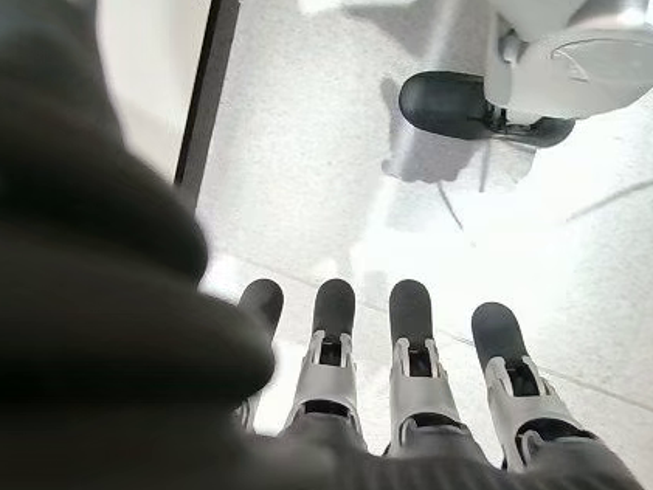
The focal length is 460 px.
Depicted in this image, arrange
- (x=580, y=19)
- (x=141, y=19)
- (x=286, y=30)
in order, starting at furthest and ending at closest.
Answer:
(x=286, y=30), (x=141, y=19), (x=580, y=19)

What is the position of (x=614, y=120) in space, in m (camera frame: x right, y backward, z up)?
(0.317, -0.517, 0.136)

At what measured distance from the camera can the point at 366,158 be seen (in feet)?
1.910

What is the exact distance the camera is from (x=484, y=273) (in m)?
0.558

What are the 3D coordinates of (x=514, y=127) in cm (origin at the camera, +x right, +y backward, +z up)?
(20.1, -50.2, 12.3)

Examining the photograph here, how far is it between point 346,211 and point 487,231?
0.173 m

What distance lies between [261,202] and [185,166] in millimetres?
107

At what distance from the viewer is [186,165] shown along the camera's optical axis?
56.1 cm

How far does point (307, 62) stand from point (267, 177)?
14.8 cm

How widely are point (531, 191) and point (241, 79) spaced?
0.384 meters

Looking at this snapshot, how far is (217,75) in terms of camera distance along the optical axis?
0.594 m

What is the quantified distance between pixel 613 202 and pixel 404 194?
0.760 feet

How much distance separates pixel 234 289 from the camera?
24.75 inches

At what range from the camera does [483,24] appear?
544 millimetres

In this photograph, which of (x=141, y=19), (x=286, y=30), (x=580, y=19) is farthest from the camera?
(x=286, y=30)

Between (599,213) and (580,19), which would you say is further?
(599,213)

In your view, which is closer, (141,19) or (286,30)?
(141,19)

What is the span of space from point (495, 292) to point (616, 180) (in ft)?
0.582

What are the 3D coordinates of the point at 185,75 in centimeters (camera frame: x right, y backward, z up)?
(-14.7, -50.3, 17.8)

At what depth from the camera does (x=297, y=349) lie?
2.024 ft

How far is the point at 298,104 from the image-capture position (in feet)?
1.959

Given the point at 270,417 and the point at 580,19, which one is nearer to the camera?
the point at 580,19

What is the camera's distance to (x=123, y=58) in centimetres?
42.2
